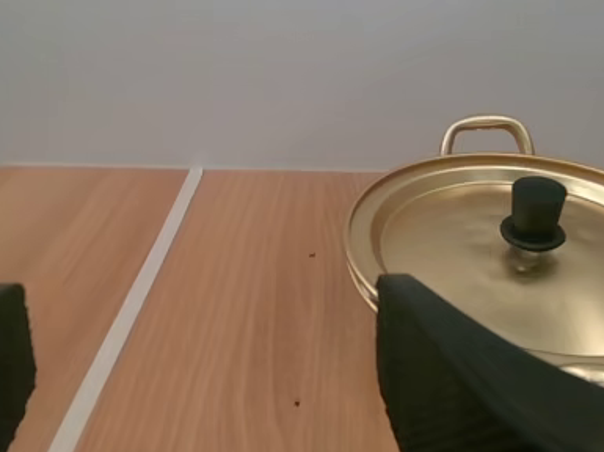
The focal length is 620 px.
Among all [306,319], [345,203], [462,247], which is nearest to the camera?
[462,247]

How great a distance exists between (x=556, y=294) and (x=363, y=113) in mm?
259

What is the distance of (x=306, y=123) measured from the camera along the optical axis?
1.618 ft

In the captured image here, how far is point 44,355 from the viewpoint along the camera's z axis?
13.56 inches

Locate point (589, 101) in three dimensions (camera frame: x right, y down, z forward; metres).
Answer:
(0.214, -0.094, 0.460)

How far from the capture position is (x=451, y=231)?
11.89 inches

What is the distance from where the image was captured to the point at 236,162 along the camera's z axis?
0.52 m

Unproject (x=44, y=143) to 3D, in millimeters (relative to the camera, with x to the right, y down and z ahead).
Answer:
(-229, -73, 530)

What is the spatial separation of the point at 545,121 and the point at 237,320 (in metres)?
0.28

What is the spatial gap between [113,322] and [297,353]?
0.369 feet

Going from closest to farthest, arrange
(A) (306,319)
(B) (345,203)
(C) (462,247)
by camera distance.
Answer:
(C) (462,247) → (A) (306,319) → (B) (345,203)

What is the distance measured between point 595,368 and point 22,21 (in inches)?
18.11

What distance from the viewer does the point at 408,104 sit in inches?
18.70

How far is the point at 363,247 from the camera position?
28.9cm

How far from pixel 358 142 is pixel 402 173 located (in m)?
0.16

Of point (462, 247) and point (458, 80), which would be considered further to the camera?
point (458, 80)

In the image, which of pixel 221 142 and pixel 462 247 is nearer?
pixel 462 247

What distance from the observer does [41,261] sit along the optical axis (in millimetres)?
424

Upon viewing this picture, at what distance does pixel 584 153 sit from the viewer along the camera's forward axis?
18.99 inches

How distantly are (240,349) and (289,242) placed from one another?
0.11m

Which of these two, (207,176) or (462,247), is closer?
(462,247)

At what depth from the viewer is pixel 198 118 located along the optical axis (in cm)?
50.1

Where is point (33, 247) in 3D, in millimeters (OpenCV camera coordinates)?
(-195, 15, 438)
